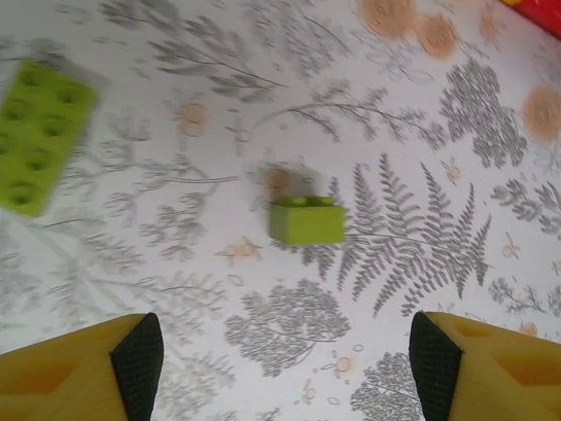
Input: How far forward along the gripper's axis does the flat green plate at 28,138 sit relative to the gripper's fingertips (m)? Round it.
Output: 0.09m in the pointing direction.
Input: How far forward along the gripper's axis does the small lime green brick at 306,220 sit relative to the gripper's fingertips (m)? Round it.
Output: 0.10m in the pointing direction.
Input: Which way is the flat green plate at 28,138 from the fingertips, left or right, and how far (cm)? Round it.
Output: For the flat green plate at 28,138: 11cm left.
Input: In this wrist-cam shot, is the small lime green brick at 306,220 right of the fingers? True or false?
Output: true
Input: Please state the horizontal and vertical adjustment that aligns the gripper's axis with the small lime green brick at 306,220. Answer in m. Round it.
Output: You'd move 0.01m right and 0.03m down.
